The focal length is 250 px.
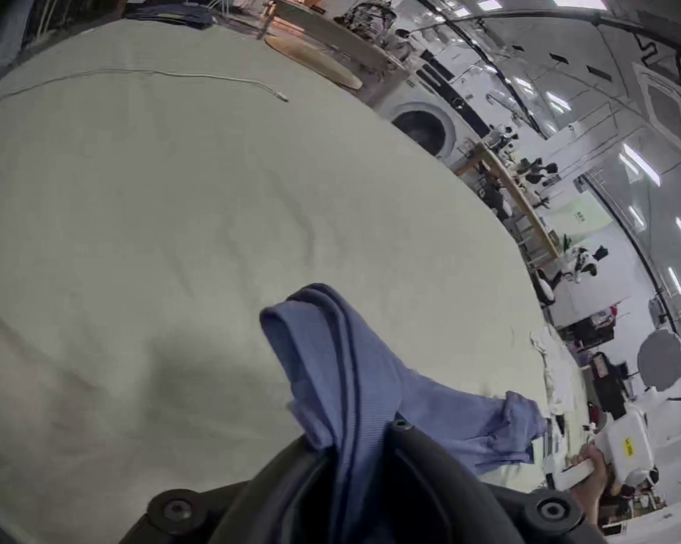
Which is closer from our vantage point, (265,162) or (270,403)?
(270,403)

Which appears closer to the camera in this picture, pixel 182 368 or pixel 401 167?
pixel 182 368

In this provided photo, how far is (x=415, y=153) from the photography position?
78.5 centimetres

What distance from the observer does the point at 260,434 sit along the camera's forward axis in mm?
174

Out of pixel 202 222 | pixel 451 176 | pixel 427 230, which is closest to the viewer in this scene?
pixel 202 222

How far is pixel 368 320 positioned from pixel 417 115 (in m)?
1.398

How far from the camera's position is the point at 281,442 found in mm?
180

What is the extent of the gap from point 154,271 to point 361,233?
0.916 feet

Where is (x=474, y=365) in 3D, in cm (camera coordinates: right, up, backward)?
(24.5, -17.0, -39.9)

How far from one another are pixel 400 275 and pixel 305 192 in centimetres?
19.1

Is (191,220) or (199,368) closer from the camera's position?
(199,368)

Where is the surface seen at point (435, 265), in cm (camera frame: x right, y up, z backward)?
(18.6, 1.6, -47.3)

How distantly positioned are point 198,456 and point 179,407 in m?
0.040

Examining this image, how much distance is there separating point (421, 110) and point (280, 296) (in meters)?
1.429

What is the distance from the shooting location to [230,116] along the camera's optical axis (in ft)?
1.084

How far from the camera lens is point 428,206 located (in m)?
0.601

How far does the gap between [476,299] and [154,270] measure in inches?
23.12

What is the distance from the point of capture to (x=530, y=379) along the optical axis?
0.542 metres

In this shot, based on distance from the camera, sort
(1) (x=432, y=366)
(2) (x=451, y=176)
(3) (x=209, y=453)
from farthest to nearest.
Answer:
(2) (x=451, y=176), (1) (x=432, y=366), (3) (x=209, y=453)

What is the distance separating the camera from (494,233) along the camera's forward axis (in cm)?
94.6

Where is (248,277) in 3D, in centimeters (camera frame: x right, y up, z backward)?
(-9.1, -0.4, -23.9)

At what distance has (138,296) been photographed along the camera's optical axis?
0.550 ft

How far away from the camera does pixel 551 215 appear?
4031 mm
